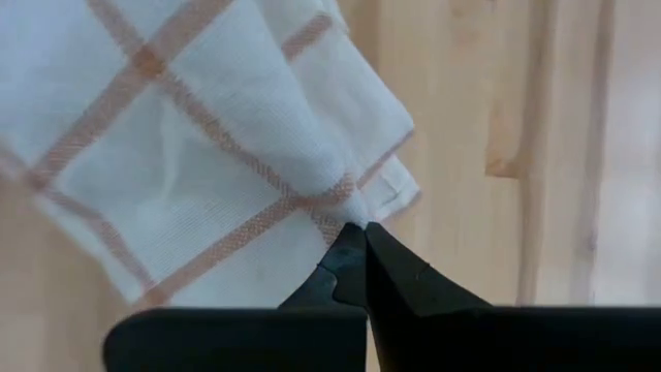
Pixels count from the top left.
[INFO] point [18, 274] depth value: 15.1 centimeters
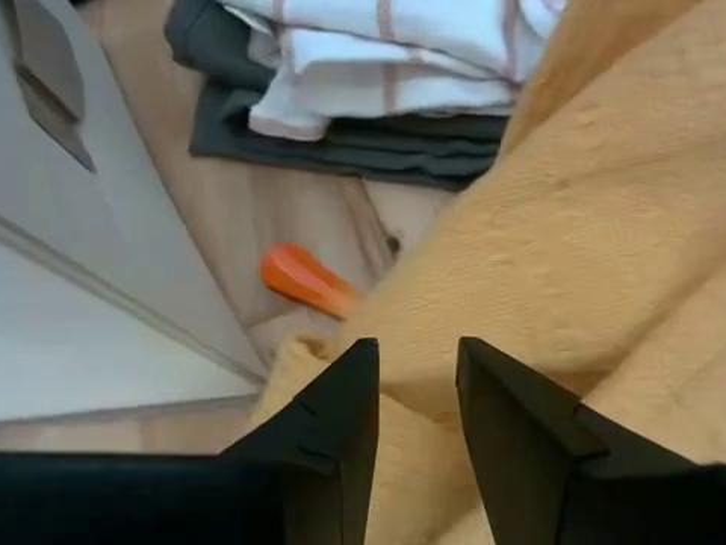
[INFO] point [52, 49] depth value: 18.7 centimeters
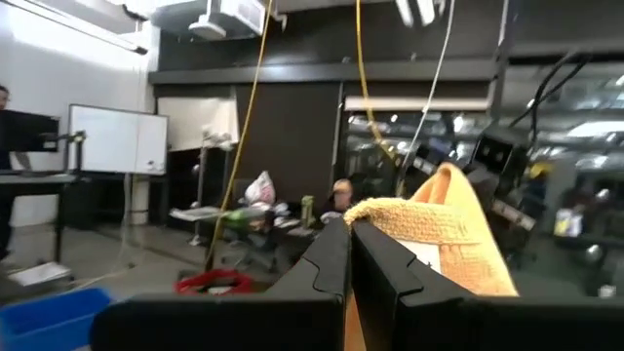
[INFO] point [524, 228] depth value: 33.6 centimeters
